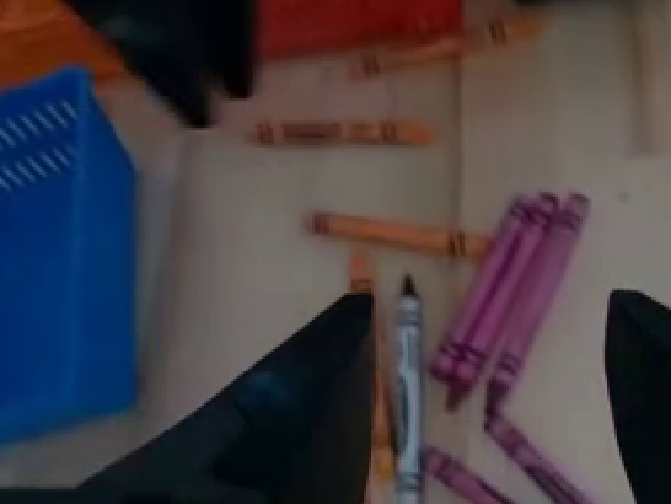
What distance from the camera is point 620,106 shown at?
0.32m

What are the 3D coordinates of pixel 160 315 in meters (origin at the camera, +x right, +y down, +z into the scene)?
(-0.074, 0.027, 0.356)

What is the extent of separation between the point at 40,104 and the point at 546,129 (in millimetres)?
225

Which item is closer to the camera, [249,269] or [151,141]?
[249,269]

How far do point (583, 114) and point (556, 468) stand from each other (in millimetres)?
144

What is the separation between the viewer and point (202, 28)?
0.788 ft

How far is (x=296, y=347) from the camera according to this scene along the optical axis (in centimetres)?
8.8

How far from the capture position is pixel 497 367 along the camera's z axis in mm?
289

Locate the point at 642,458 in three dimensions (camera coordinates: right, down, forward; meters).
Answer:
(0.035, 0.024, 0.090)

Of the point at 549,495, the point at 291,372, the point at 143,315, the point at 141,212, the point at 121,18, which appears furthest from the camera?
the point at 141,212

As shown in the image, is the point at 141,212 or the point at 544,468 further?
the point at 141,212

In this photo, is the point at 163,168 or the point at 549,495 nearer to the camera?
the point at 549,495

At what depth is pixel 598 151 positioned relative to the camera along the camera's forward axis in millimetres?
315

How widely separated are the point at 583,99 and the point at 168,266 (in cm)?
19.6

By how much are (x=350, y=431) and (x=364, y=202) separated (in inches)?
10.29

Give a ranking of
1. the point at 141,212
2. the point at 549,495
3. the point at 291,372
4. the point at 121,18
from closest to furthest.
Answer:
the point at 291,372 → the point at 121,18 → the point at 549,495 → the point at 141,212

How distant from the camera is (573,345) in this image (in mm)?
287

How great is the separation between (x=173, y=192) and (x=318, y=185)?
0.239ft

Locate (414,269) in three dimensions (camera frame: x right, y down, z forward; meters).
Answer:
(0.032, 0.007, 0.323)

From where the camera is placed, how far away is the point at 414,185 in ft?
1.11

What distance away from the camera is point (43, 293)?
38.0cm

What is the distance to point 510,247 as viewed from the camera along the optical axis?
30.5cm

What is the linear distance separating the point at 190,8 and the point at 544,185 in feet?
0.53
